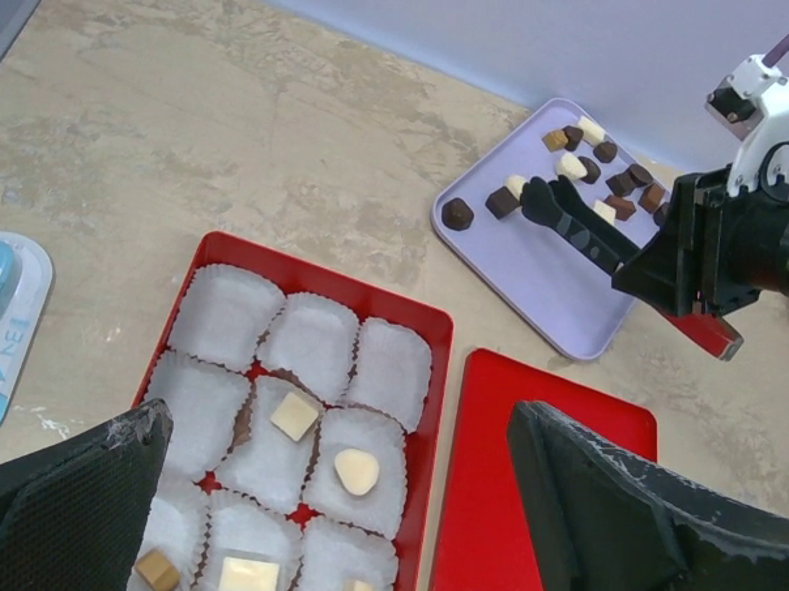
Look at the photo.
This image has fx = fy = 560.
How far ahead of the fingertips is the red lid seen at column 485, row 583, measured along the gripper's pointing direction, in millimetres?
55 mm
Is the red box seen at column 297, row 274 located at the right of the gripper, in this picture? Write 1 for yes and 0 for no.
0
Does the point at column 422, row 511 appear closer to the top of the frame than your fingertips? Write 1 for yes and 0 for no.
0
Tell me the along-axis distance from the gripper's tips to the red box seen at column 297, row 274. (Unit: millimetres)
237 mm
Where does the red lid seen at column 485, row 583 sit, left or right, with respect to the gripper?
Right
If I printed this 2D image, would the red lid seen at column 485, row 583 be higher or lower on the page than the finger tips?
Lower
